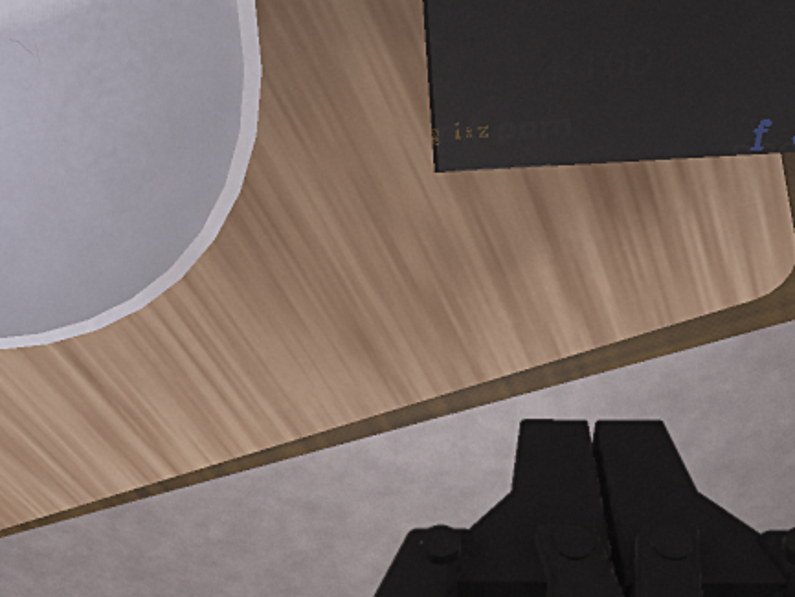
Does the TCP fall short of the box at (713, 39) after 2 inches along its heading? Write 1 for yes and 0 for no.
1
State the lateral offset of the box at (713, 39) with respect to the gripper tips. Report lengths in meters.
Right: 0.025 meters.
